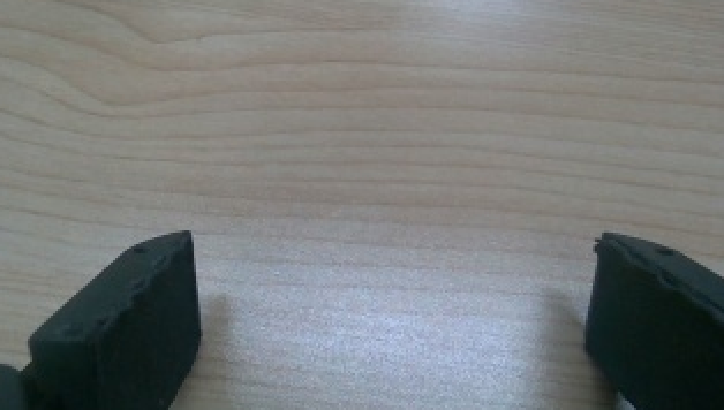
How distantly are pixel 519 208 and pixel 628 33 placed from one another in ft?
0.247

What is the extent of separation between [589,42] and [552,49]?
12 mm

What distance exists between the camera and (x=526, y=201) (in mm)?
124

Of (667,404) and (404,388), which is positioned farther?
(404,388)

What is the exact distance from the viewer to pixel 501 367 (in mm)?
103

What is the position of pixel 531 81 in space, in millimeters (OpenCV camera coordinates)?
(48, -35, 144)

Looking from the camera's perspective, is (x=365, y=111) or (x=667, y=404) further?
(x=365, y=111)

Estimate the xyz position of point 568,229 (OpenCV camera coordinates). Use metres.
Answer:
(0.049, 0.006, 0.121)

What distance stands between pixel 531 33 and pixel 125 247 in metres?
0.129

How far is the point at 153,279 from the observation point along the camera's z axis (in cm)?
7.1

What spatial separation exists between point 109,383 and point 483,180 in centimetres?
9.5

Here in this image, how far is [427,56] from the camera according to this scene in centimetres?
14.8

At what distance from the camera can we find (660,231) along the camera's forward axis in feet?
0.399

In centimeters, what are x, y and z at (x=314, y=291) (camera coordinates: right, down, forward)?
(-1.1, 1.9, 11.0)

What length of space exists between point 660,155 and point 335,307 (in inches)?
3.70

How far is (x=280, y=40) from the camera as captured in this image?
15.0cm

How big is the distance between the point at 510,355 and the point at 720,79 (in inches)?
4.23

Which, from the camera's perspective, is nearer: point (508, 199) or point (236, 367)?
point (236, 367)

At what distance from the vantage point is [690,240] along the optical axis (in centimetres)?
12.0

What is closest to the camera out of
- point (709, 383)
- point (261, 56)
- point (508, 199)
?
point (709, 383)

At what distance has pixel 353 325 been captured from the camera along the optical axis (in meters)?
0.106

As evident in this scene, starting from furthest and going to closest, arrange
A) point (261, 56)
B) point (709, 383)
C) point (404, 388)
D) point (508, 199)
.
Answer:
point (261, 56) → point (508, 199) → point (404, 388) → point (709, 383)

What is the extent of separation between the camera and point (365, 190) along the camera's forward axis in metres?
0.124
